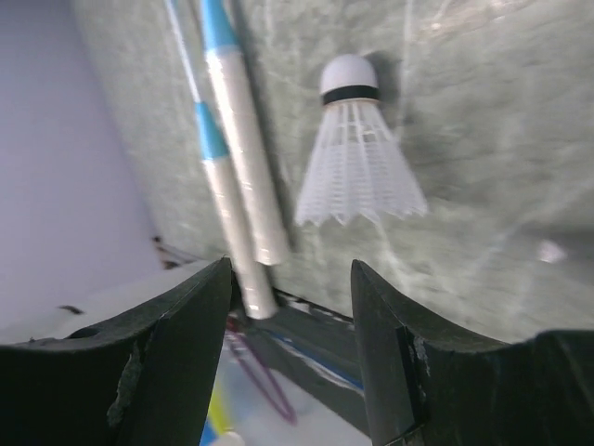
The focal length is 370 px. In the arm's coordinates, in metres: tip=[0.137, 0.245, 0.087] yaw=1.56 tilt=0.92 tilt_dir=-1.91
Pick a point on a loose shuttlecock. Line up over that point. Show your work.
Loose shuttlecock: at (357, 167)
Where the gripper would land: (411, 203)
Offset right in the picture ≈ -0.005 m
Offset up in the picture ≈ 0.029 m
Picture right, in the arm's axes = (cos(yaw), sin(yaw)) = (cos(1.56), sin(1.56)) = (0.011, 1.000)
Picture up, in the arm's axes = (-sin(yaw), cos(yaw)) = (-1.000, 0.011)
Move = offset right × picture right + offset up × picture up = -0.005 × (0.011, 1.000) + 0.029 × (-1.000, 0.011) = (-0.029, -0.005) m
Target = tip + move = (0.137, 0.245) + (-0.029, -0.005) = (0.108, 0.240) m
Distance to move = √((-0.029)² + (-0.005)²) = 0.029 m
Lined up already (within 0.02 m)? 0.029 ≥ 0.02, so no
